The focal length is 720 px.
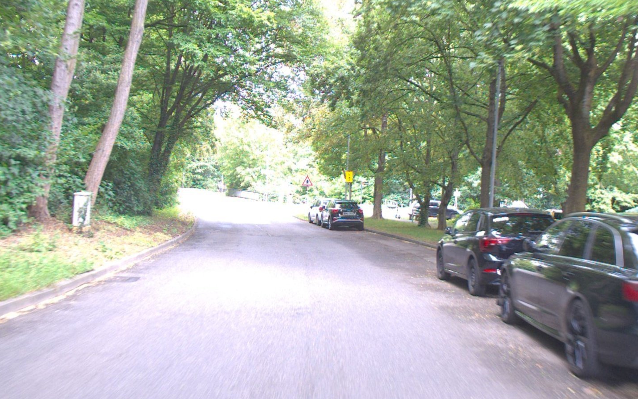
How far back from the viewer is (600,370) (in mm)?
6131

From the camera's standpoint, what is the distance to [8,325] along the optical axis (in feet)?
29.4

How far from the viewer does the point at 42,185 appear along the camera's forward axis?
1715 centimetres

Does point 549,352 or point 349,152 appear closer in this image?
point 549,352

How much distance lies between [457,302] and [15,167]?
9537mm

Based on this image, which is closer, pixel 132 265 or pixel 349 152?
pixel 132 265

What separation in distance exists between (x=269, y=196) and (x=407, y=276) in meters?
63.5

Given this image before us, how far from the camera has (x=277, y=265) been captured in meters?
17.5

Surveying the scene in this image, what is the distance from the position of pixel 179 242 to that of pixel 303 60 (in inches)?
405

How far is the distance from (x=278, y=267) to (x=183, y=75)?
20319 mm

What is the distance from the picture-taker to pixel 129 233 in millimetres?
22749

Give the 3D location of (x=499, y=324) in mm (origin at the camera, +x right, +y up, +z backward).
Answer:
(2320, -1534, -9114)

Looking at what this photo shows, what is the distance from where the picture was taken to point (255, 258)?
1948cm

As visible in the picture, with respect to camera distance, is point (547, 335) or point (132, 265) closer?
point (547, 335)

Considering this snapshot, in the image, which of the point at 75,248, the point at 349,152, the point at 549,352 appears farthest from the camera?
the point at 349,152

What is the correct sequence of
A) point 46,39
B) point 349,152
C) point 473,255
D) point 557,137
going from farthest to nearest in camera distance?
point 349,152 > point 557,137 > point 46,39 > point 473,255

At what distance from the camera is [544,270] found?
7.79m

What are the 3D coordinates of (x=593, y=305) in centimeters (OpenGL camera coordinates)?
(248, -91, -635)

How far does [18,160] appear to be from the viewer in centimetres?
1696

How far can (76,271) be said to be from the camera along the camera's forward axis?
1276 centimetres

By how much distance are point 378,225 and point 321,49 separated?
10917 mm

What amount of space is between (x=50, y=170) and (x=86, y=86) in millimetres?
6629

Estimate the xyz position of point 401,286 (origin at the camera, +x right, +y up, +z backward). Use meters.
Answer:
(1.54, -1.53, -13.20)
